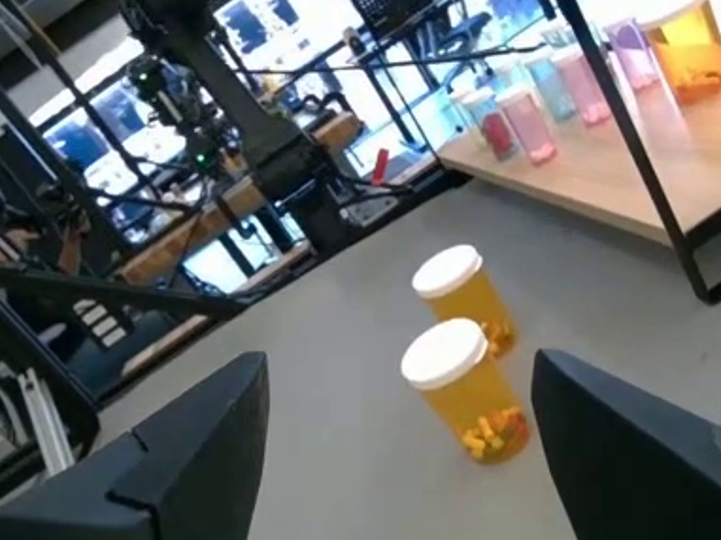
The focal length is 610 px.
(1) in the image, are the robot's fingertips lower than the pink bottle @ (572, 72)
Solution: Yes
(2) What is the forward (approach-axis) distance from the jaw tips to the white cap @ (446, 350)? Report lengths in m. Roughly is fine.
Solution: Approximately 0.19 meters
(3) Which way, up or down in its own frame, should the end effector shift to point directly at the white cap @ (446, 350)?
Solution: Down
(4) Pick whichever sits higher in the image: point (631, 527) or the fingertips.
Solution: The fingertips
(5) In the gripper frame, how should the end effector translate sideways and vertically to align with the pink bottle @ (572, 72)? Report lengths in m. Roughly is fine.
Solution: Right: 0.16 meters and up: 0.04 meters
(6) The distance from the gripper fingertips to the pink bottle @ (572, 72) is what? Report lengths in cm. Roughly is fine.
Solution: Approximately 44 centimeters
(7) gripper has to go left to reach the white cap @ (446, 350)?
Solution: No
